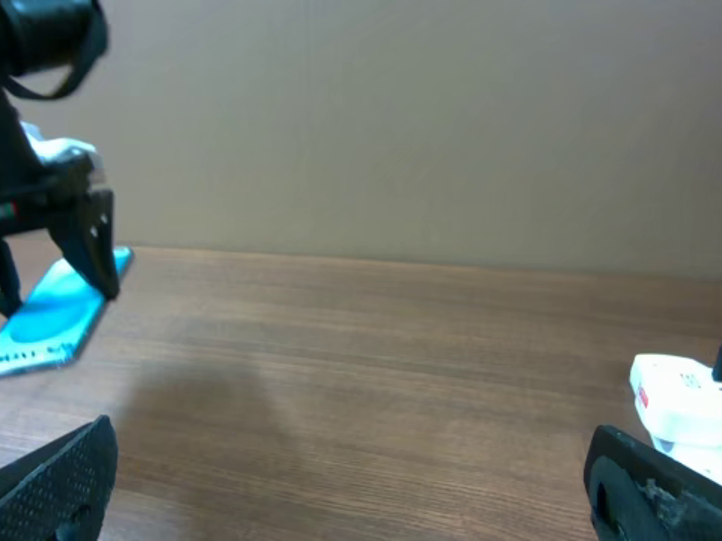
Please verify whether the lens is less than 20cm from pixel (632, 128).

No

Camera-to-pixel (618, 202) range?

Its depth is about 55.5cm.

Estimate the camera's range to pixel (587, 272).

Approximately 59.0cm.

Find the real distance, not the image one, between pixel (516, 63) and pixel (618, 202).

It's about 19.4cm.

Roughly how far is pixel (587, 272) from pixel (84, 136) in the actual scene?

About 68.6cm, straight-line.

Given pixel (459, 331) and pixel (277, 102), return the one farther from the camera.

The farther one is pixel (277, 102).

